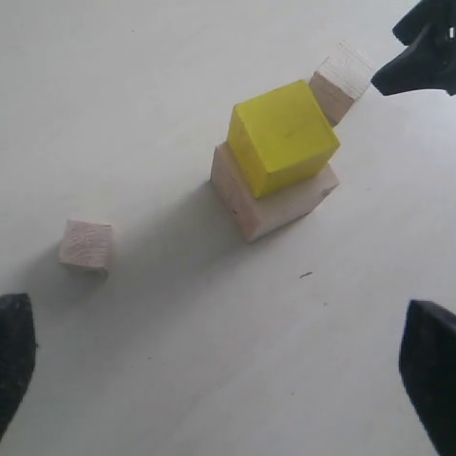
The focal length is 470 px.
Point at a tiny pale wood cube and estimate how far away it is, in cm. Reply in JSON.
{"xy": [86, 241], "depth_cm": 40.5}
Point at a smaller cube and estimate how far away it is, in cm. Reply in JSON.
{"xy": [342, 78], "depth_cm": 46.7}
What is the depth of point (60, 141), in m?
0.47
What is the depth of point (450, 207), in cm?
48.8
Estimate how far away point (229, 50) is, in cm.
52.2
